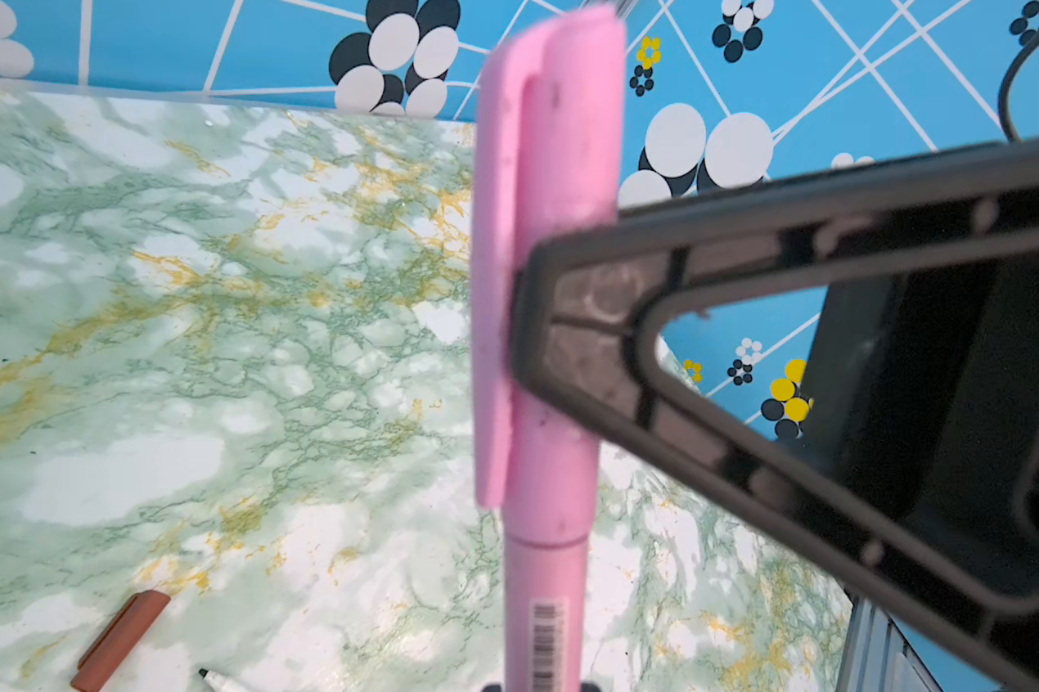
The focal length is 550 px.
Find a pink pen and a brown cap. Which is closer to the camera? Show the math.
Pink pen: at (549, 116), depth ≈ 5.6 cm
Brown cap: at (140, 610), depth ≈ 24.4 cm
Depths: 5.6 < 24.4
Closer to the camera: pink pen
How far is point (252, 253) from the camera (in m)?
0.38
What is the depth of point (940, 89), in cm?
52.4
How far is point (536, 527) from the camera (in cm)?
6.8
